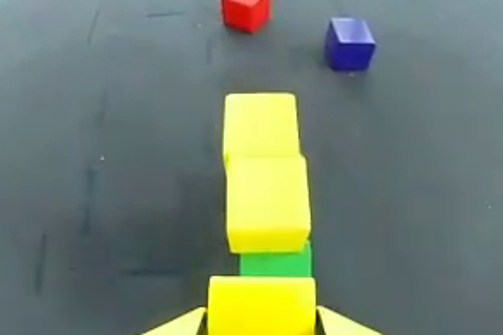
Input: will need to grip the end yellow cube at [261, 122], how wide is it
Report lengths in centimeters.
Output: ~3.0 centimeters
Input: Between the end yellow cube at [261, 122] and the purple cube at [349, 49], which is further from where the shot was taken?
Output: the purple cube
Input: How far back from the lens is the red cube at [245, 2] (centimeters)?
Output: ~27.6 centimeters
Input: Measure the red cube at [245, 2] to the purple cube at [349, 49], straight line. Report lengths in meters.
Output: ~0.093 meters
